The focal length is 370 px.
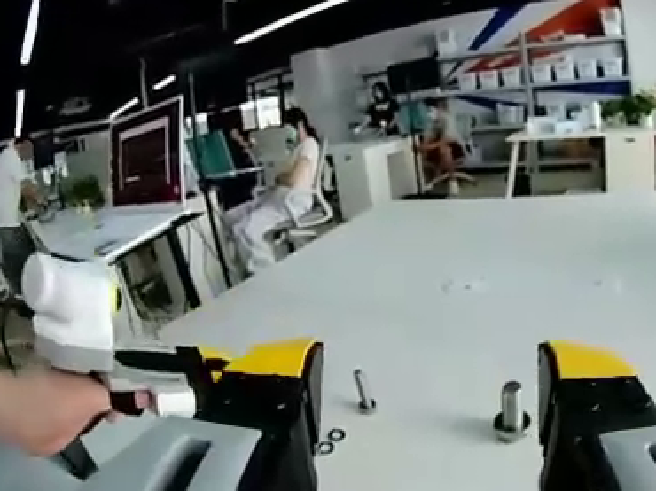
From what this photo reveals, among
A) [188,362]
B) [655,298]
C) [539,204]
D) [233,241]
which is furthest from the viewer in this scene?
[233,241]

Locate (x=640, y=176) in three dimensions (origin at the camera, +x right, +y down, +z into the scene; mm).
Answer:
(2363, -450, 2075)

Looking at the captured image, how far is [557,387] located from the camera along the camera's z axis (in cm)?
7.5

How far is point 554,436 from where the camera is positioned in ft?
0.22

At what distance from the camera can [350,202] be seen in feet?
12.30

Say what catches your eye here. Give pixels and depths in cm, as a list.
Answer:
- stud (362, 389): 39.9 cm
- washers (328, 440): 36.6 cm

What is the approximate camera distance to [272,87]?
197.67 inches

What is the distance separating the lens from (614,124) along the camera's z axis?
2318 millimetres

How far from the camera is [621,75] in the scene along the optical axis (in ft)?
10.07

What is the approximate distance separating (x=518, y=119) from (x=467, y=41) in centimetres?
121.1

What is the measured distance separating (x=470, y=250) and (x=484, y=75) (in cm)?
414.8

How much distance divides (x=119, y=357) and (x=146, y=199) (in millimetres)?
901

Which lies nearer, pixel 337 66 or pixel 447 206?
pixel 447 206

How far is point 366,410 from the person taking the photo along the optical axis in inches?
15.69

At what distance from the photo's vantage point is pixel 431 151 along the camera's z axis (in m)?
4.09

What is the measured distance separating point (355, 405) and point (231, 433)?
14.64 inches

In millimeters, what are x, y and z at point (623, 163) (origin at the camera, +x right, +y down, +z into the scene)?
(2210, -554, 2122)

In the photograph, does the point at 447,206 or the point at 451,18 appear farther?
the point at 451,18
